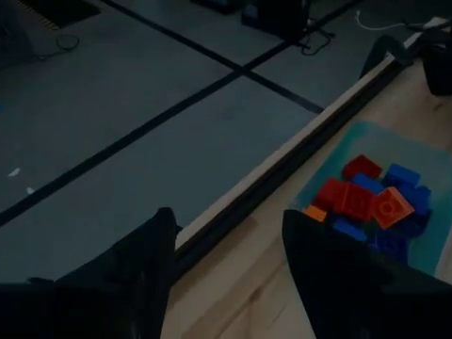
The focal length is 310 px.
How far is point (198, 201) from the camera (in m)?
1.391
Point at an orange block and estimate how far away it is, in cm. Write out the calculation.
Position in the image: (391, 207)
Edge pixels: (375, 218), (402, 198)
Apparent span = sqrt((402 - 375)**2 + (218 - 198)**2) = 34 px
Physical span ~ 3.4 cm
Distance = focal length * physical span / apparent span = 310 * 3.4 / 34 = 31.0 cm
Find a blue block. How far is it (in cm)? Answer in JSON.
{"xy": [362, 179], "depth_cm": 34.5}
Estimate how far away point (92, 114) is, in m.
1.820
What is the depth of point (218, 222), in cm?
34.0
